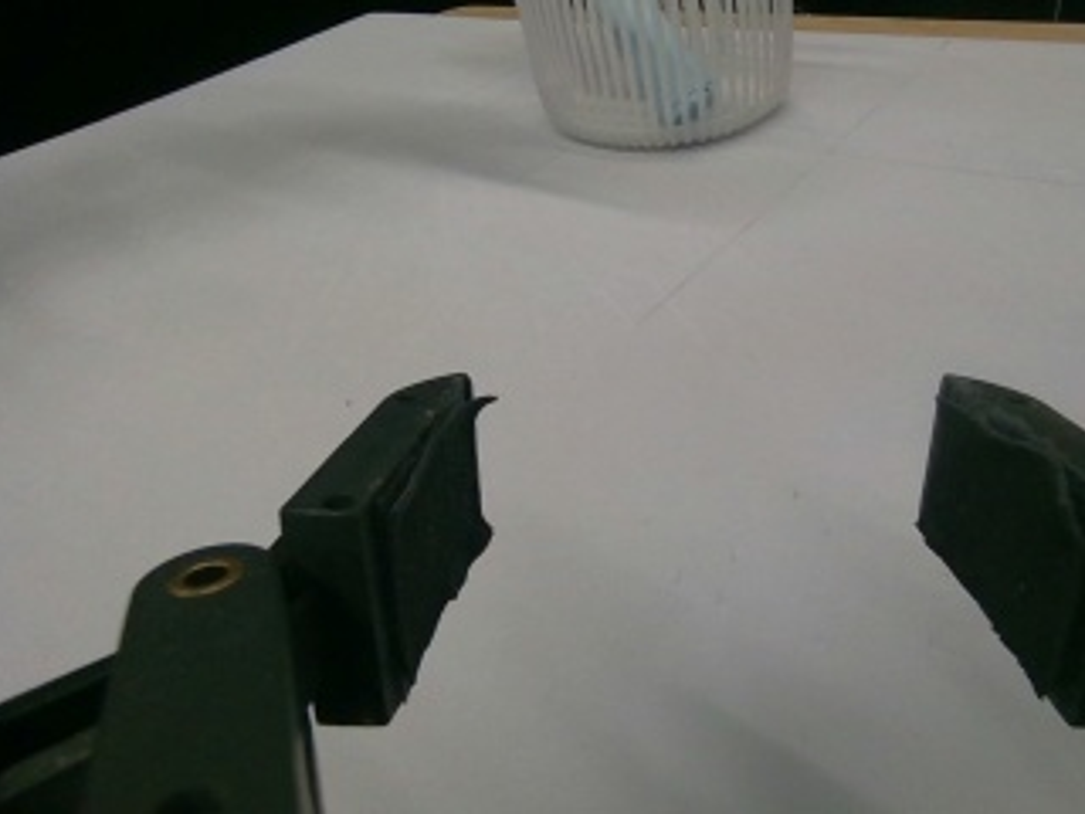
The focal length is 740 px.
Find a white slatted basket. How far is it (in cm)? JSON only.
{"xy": [662, 72], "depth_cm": 30.3}
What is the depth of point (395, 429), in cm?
8.3
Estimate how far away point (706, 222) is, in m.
0.278
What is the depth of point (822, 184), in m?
0.286
